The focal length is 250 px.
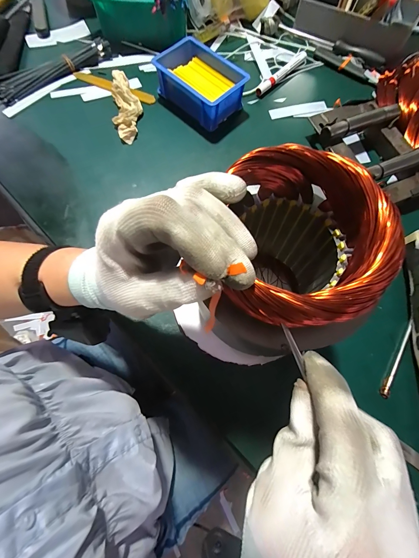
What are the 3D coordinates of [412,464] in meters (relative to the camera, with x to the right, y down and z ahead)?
(0.240, 0.219, 0.298)

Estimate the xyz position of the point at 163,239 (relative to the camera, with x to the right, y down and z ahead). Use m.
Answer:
(-0.024, -0.020, 0.129)

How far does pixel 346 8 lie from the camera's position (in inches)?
18.80

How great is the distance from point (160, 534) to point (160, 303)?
44.0 centimetres

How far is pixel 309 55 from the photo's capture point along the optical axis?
0.51 meters

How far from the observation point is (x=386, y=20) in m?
0.47

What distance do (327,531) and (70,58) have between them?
708 mm

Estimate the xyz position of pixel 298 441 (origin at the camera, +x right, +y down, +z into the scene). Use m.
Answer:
(0.049, 0.089, 0.138)

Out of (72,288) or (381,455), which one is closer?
(381,455)

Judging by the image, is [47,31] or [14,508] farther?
[47,31]

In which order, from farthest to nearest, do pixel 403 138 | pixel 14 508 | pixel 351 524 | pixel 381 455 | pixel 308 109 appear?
pixel 308 109 > pixel 403 138 > pixel 14 508 > pixel 381 455 > pixel 351 524

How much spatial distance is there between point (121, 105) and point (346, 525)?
0.58m

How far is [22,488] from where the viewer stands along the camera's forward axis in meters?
0.18

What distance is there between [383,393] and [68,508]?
1.149ft

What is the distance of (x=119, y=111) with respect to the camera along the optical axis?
0.45m

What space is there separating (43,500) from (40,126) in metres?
0.52

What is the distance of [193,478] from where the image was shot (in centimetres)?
43.6

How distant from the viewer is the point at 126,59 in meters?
0.50

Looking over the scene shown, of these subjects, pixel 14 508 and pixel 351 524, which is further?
pixel 14 508

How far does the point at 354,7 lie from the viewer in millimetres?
478

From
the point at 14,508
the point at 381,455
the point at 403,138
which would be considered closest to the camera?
the point at 381,455

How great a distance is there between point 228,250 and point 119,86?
1.602 feet

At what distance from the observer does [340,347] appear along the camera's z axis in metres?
0.34
